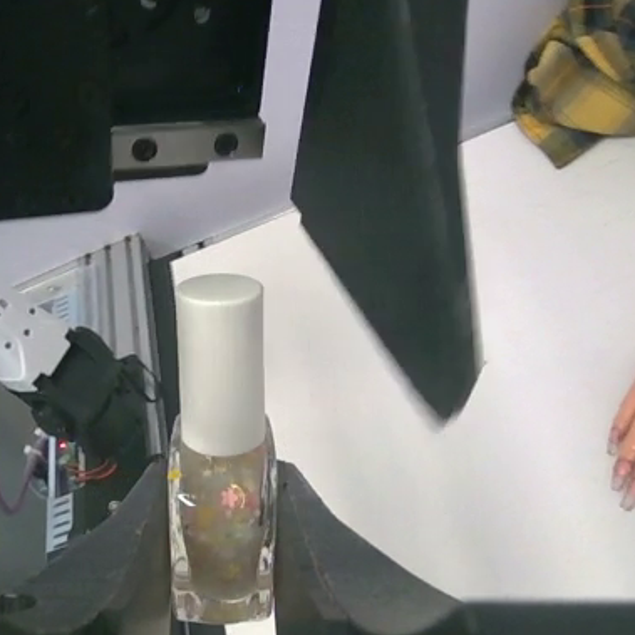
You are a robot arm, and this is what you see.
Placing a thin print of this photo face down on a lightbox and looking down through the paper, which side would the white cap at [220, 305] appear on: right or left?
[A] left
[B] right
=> [B]
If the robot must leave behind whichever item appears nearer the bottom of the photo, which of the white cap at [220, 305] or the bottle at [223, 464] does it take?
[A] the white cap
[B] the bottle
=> [A]
